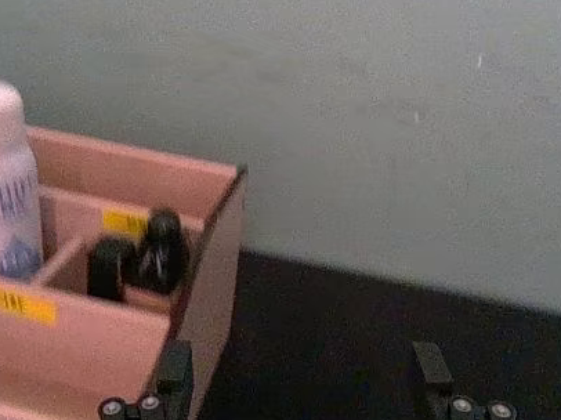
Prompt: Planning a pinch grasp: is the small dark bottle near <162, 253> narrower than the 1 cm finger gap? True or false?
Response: False.

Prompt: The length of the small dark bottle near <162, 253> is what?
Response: About 4 cm.

